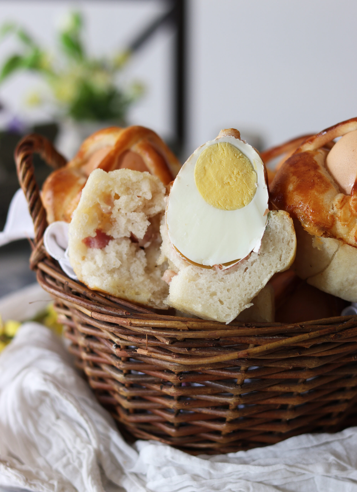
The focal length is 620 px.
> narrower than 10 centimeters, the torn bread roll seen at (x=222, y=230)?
Yes
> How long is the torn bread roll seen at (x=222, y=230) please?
7.9 centimeters
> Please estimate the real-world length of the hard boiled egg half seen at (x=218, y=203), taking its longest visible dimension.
5.8 centimeters
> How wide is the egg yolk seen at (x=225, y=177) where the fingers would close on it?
2.9 centimeters
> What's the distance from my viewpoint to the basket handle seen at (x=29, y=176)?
29.8 centimeters
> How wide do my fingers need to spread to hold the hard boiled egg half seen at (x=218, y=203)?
4.1 centimeters
